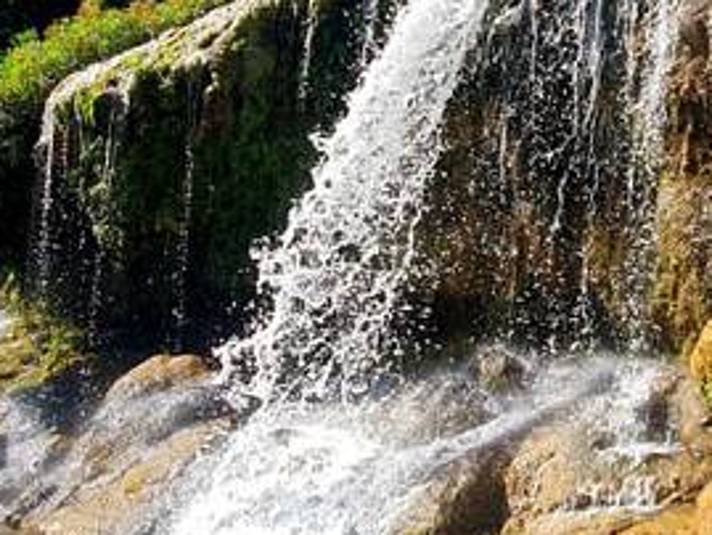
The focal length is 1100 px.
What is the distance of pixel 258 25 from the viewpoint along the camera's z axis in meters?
12.5

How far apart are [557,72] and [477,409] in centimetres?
308

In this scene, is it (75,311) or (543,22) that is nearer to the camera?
(543,22)

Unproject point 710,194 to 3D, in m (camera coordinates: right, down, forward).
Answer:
(2.75, -0.56, 8.21)

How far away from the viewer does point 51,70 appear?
51.7 feet

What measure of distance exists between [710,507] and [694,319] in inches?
93.4

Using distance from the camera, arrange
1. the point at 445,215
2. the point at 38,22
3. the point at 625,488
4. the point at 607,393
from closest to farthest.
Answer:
the point at 625,488, the point at 607,393, the point at 445,215, the point at 38,22

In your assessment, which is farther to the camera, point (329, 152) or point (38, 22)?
point (38, 22)

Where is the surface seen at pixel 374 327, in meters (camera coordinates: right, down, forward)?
(0.21, 0.56, 10.68)

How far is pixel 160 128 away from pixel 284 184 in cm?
194

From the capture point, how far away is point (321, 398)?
1053 cm

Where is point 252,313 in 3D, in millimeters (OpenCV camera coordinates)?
(-1094, 504, 12664)

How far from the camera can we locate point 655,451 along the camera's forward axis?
751 cm

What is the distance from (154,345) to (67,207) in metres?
2.37

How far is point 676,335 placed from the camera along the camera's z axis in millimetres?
8496

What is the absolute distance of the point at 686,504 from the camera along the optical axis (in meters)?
6.91

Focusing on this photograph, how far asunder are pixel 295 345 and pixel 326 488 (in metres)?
2.89

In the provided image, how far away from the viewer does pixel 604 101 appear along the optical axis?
9.31m

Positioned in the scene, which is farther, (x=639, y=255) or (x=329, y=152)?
(x=329, y=152)

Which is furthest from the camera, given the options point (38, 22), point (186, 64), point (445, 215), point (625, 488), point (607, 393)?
point (38, 22)

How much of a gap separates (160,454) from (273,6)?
5221mm

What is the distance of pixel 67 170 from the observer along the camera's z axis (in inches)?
567

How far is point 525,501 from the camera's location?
754cm
